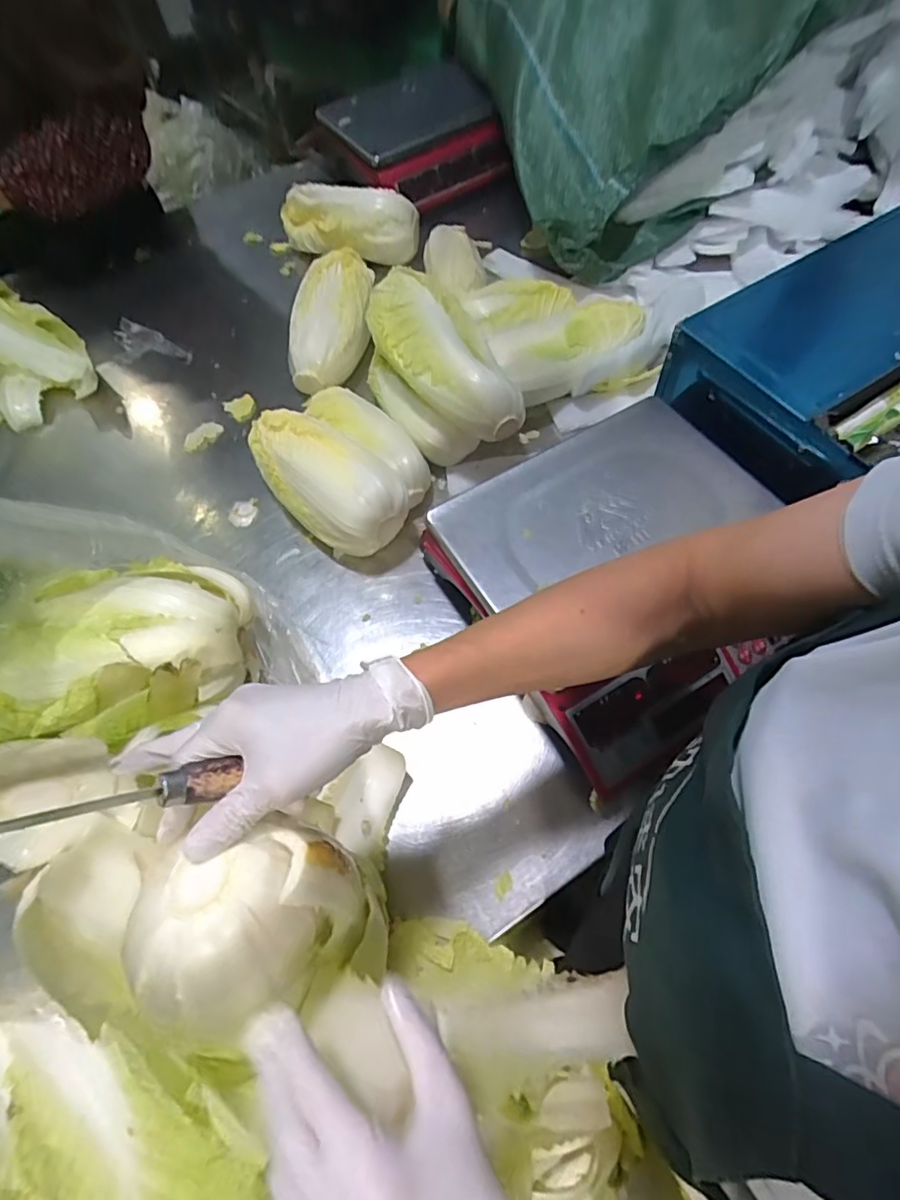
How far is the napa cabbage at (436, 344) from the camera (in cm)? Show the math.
Edge pixels: (376, 283), (507, 435)
Physical size ≈ 23.6 cm
Apparent size = √((507 - 376)² + (435 - 283)²) = 201 px
Focal length ≈ 570 px
Depth = focal length × physical size / apparent size = 570 × 23.6 / 201 = 66.9 cm
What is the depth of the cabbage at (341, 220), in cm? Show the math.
Edge pixels: (280, 212), (419, 234)
Physical size ≈ 22.7 cm
Apparent size = √((419 - 280)² + (234 - 212)²) = 141 px
Depth = focal length × physical size / apparent size = 570 × 22.7 / 141 = 91.8 cm
